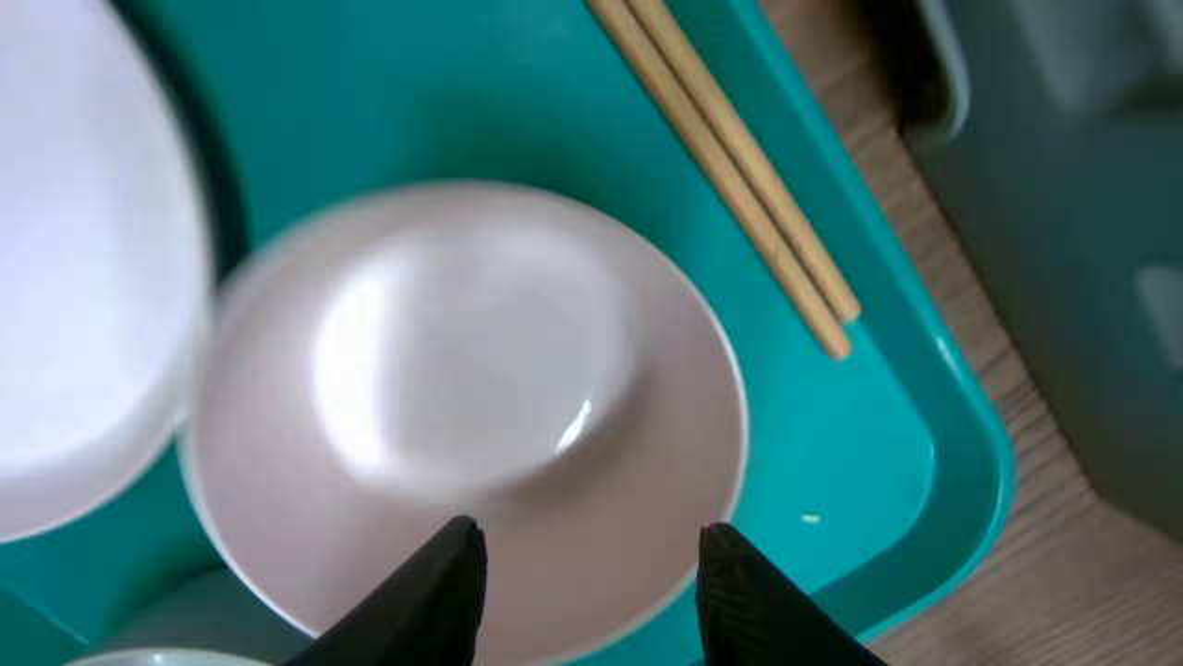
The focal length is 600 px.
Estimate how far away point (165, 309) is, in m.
0.159
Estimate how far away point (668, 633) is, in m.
0.209
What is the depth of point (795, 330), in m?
0.172
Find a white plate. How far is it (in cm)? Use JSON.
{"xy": [474, 361], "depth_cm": 16.6}
